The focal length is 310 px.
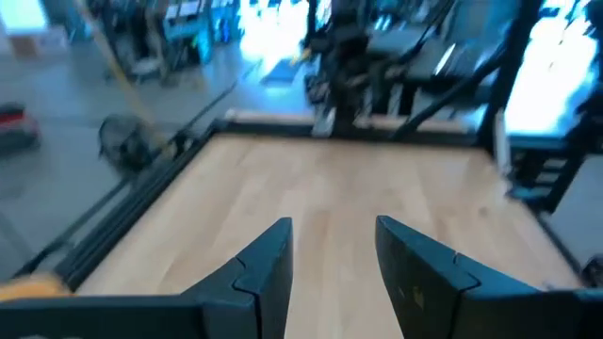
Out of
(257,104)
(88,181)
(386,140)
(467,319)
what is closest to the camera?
(467,319)

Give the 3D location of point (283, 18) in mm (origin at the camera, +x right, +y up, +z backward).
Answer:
(-316, 2360, -4632)

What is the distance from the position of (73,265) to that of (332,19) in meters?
0.580

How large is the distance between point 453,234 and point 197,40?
185.96 inches

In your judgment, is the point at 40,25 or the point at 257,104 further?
the point at 40,25

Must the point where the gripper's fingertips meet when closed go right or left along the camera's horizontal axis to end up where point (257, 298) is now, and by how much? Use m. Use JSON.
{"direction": "left", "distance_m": 0.019}

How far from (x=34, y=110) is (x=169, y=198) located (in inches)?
145.49

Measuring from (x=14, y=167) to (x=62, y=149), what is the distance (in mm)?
323

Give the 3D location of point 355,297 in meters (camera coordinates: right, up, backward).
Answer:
(0.072, -0.171, -0.420)

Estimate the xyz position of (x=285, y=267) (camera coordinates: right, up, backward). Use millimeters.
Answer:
(-5, -27, -87)

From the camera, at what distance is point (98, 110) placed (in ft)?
10.445

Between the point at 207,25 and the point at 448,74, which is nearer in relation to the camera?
the point at 448,74

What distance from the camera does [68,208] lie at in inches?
72.43

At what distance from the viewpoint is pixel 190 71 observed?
4427 mm

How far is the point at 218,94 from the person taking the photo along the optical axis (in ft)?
11.725

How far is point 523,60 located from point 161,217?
0.809 meters

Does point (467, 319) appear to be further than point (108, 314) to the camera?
Yes

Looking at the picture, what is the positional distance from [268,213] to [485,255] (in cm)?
37.1

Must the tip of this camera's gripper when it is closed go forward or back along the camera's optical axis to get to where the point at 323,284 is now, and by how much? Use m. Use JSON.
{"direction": "forward", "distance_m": 0.327}

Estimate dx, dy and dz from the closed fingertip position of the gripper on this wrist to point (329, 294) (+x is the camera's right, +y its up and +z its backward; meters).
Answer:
(0.025, -0.150, -0.314)

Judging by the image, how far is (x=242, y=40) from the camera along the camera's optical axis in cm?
479.0

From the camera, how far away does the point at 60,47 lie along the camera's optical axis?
15.832 feet

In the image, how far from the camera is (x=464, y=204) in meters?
0.588

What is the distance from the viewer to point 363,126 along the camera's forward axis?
849mm

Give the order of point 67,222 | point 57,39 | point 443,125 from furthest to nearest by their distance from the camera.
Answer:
point 57,39
point 67,222
point 443,125

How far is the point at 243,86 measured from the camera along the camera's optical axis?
151.09 inches

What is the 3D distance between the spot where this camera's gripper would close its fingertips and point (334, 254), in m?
0.394
